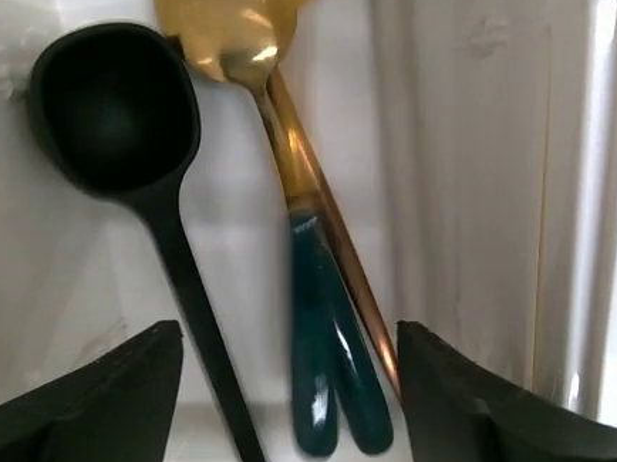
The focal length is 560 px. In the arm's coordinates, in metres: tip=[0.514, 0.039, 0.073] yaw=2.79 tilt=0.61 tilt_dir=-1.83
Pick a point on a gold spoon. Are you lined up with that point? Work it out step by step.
Gold spoon: at (228, 19)
Spot straight below the gripper: (296, 289)
Offset right in the image ≈ -0.017 m
Offset up in the image ≈ 0.082 m
Image right, in the arm's axes = (cos(yaw), sin(yaw)) = (cos(2.79), sin(2.79)) = (-0.939, 0.344)
Image up, in the arm's axes = (-sin(yaw), cos(yaw)) = (-0.344, -0.939)
Move = offset right · image right + offset up · image up = -0.017 · (-0.939, 0.344) + 0.082 · (-0.344, -0.939) = (-0.012, -0.083) m
New position = tip + move = (0.514, 0.039) + (-0.012, -0.083) = (0.502, -0.044) m
Distance to move = √((-0.012)² + (-0.083)²) = 0.084 m
Lined up (within 0.02 m)? 0.084 ≥ 0.02, so no
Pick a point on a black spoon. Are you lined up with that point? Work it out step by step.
Black spoon: at (111, 97)
Spot straight below the gripper: (296, 289)
Offset right in the image ≈ -0.049 m
Offset up in the image ≈ 0.062 m
Image right, in the arm's axes = (cos(yaw), sin(yaw)) = (cos(2.79), sin(2.79)) = (-0.939, 0.344)
Image up, in the arm's axes = (-sin(yaw), cos(yaw)) = (-0.344, -0.939)
Move = offset right · image right + offset up · image up = -0.049 · (-0.939, 0.344) + 0.062 · (-0.344, -0.939) = (0.025, -0.075) m
New position = tip + move = (0.514, 0.039) + (0.025, -0.075) = (0.539, -0.036) m
Distance to move = √(0.025² + (-0.075)²) = 0.079 m
Lined up (within 0.02 m)? 0.079 ≥ 0.02, so no
